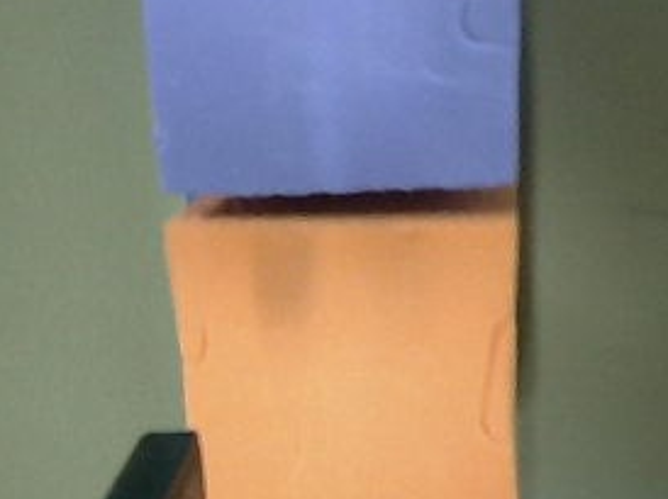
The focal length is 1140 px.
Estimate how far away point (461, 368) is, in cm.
17.5
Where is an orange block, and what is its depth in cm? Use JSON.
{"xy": [342, 320], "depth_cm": 17.3}
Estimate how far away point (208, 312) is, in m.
0.174
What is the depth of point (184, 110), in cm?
16.3
